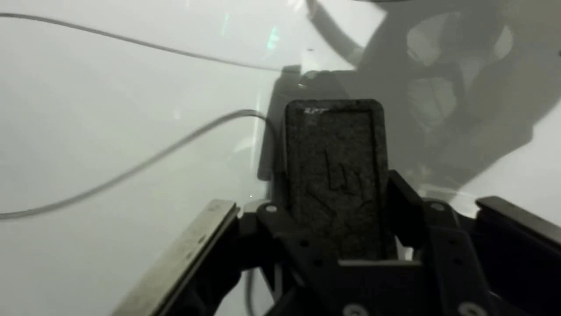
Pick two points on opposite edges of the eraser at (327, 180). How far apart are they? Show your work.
Real size ≈ 4.9 cm
Edge pixels: (286, 184), (387, 175)
Apparent size = √((387 - 286)² + (184 - 175)²) = 101 px
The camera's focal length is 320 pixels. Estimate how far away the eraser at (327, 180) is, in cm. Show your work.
Depth = focal length · real size / apparent size = 320 · 4.9 / 101 = 15.5 cm
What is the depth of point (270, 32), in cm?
18.9
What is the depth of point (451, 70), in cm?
20.5
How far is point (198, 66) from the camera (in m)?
0.19
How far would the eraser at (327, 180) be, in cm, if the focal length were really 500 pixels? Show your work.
Depth = focal length · real size / apparent size = 500 · 4.9 / 101 = 24.3 cm
